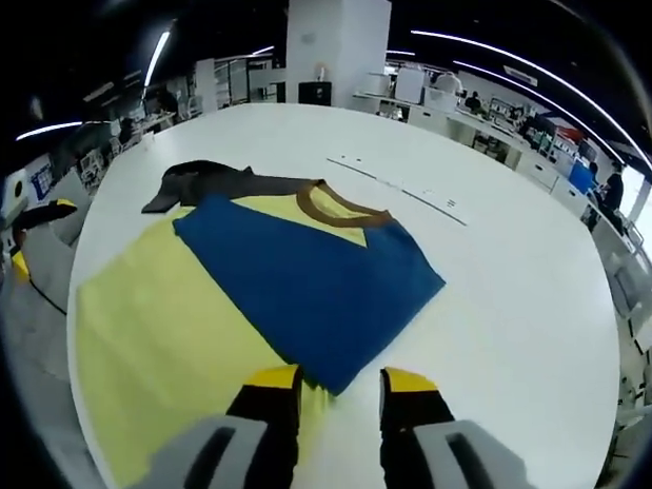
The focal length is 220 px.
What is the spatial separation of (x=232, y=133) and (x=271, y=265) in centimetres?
65.5

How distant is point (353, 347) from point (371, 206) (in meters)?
0.202

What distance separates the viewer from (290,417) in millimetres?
62

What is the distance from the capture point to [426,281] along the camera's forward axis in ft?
0.642

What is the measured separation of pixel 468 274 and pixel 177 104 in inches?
219.54

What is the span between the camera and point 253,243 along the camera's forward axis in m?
0.229

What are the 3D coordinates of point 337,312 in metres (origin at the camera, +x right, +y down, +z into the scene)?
(0.009, 0.054, 0.172)

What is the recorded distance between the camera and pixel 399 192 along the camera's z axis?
0.332m

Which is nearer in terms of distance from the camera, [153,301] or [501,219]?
[153,301]

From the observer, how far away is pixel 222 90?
13.611 feet

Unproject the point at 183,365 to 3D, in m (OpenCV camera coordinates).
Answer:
(-0.118, 0.094, 0.134)

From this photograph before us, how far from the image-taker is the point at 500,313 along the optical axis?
17.1 centimetres

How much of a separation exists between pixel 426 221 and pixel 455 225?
4.9 centimetres

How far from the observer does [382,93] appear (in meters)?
2.014

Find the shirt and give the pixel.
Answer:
[147,343]

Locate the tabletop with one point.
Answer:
(516, 309)

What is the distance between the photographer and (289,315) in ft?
0.556

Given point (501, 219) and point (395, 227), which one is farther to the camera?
point (501, 219)

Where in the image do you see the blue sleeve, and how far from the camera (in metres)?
(305,285), 0.192 metres

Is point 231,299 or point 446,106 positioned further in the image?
point 446,106
